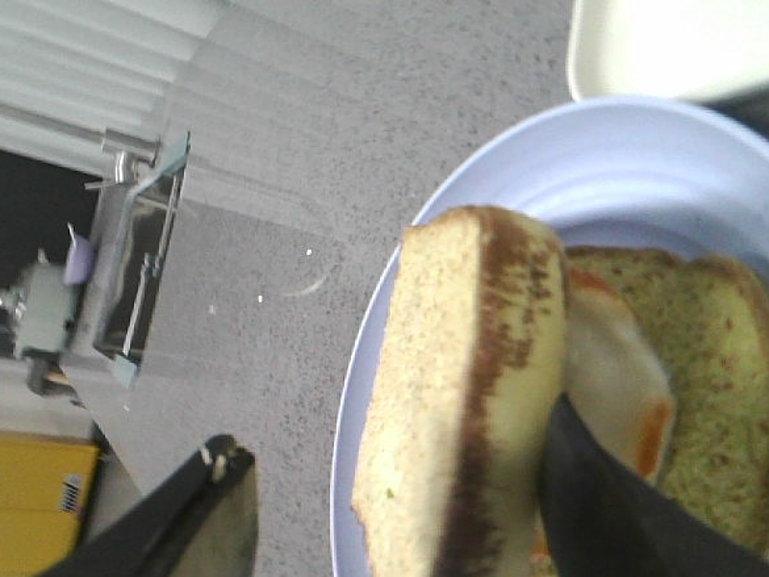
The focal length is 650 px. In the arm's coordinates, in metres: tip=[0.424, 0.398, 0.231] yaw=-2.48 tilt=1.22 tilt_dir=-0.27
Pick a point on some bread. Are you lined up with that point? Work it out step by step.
Bread: pixel (713, 325)
Where the gripper would land if it went straight down: (432, 482)
Offset right in the picture ≈ 0.018 m
Offset up in the picture ≈ 0.041 m
Picture right, in the arm's axes = (cos(yaw), sin(yaw)) = (cos(-2.48), sin(-2.48)) = (-0.789, -0.614)
Picture up, in the arm's axes = (-sin(yaw), cos(yaw)) = (0.614, -0.789)
Move = offset right · picture right + offset up · picture up = 0.018 · (-0.789, -0.614) + 0.041 · (0.614, -0.789) = (0.011, -0.043) m
New position = tip + move = (0.424, 0.398) + (0.011, -0.043) = (0.435, 0.355) m
Distance to move = √(0.011² + (-0.043)²) = 0.044 m
Lined up (within 0.02 m)? 0.044 ≥ 0.02, so no
